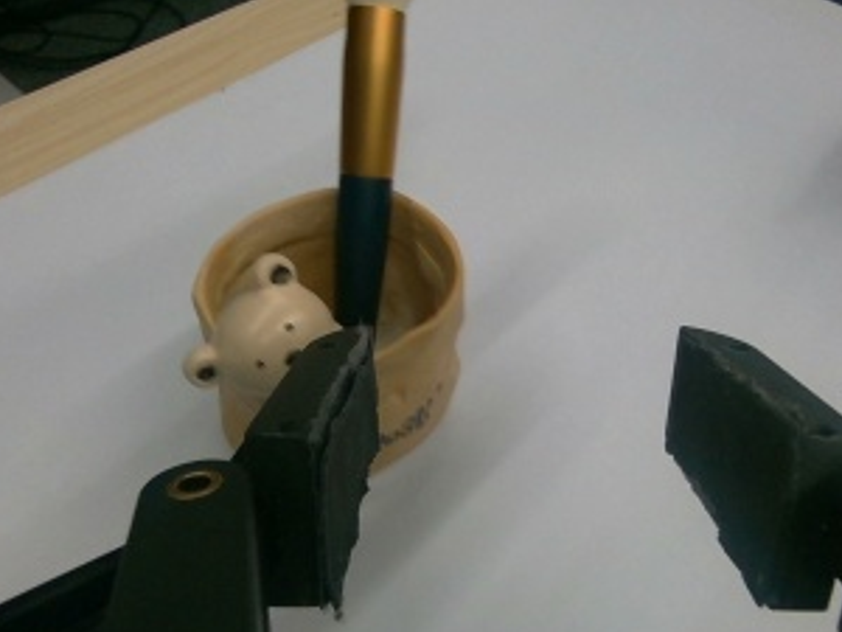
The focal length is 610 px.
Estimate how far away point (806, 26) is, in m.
0.44
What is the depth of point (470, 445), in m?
0.24
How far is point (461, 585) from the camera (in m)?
0.21
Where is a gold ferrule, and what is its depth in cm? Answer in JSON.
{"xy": [374, 54], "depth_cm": 17.0}
